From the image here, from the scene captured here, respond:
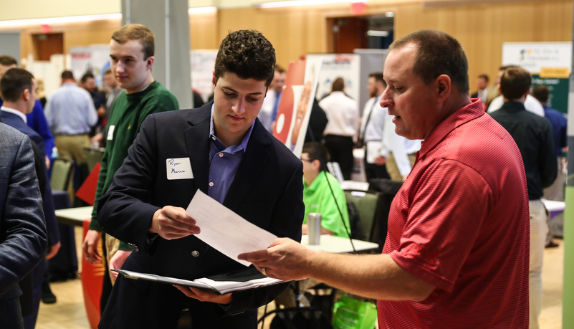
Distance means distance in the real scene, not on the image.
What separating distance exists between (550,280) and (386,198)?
2.43 metres

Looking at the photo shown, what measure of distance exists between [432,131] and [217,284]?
25.2 inches

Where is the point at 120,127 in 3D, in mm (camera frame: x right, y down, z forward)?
(-745, -163, 2701)

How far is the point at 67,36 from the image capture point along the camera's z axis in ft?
53.4

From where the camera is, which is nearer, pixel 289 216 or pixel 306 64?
pixel 289 216

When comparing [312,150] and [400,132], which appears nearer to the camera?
[400,132]

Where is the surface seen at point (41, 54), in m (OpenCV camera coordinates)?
(-7.13, -3.18, 17.58)

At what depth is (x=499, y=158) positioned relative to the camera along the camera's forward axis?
4.35ft

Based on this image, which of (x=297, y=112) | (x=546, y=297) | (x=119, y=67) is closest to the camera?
(x=119, y=67)

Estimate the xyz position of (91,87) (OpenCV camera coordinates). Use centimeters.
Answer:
(-350, -137, 1083)

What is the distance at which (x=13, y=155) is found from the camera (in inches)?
63.9

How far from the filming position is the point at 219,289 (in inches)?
56.1

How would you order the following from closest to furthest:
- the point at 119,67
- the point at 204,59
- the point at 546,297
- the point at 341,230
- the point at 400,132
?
the point at 400,132, the point at 119,67, the point at 341,230, the point at 546,297, the point at 204,59

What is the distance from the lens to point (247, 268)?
172 cm

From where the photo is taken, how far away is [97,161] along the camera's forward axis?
6.51 metres

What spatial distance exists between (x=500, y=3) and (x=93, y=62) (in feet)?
26.3

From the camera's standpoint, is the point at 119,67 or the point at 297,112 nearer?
the point at 119,67

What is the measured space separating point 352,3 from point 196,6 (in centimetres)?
369

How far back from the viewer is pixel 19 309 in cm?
171

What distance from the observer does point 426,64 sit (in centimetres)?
141

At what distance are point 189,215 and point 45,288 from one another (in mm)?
4147

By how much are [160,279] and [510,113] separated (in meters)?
3.49

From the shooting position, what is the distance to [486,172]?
129 centimetres
